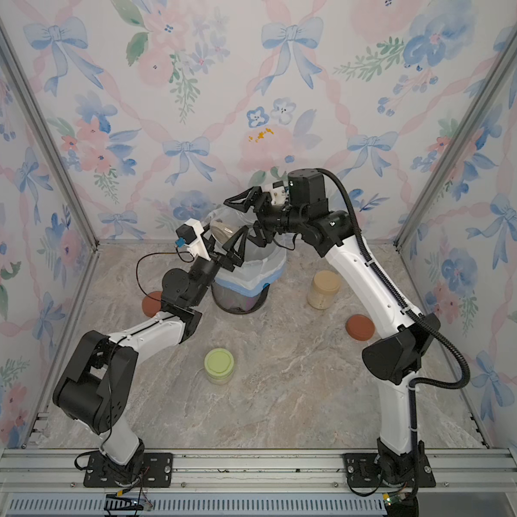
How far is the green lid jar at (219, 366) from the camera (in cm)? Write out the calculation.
Edges: (219, 347), (219, 385)
Real size: about 10.1 cm
Apparent size = 385 - 347 = 38 px
Focal length: about 320 px
Distance = focal length * real size / apparent size = 320 * 10.1 / 38 = 85.1 cm
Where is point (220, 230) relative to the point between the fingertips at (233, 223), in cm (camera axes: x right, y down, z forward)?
-2.8, 2.0, -3.4
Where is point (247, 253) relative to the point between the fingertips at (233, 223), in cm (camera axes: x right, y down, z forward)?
3.0, 7.1, -2.6
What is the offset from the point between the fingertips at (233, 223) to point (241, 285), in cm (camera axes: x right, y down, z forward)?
2.4, 14.4, 10.6
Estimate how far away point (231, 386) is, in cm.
88.8
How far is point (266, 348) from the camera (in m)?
0.963
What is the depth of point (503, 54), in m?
0.768
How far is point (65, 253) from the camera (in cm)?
109.2
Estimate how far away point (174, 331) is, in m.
0.626
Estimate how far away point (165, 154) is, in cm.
99.9
